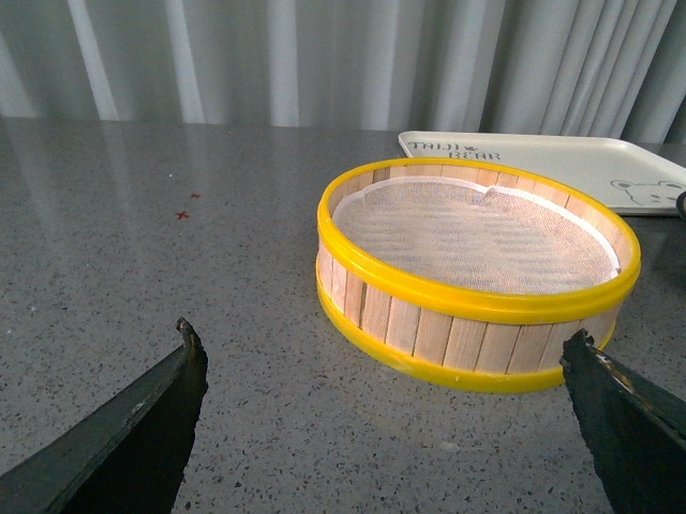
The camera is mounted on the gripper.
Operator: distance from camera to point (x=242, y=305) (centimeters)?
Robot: roughly 30 centimeters
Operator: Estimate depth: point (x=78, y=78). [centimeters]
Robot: roughly 68 centimeters
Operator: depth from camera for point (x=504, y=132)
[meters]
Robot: roughly 0.74 meters
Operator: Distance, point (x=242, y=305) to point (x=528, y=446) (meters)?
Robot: roughly 0.20 meters
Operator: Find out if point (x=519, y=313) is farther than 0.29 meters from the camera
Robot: no
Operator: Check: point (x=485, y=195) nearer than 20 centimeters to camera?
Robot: no
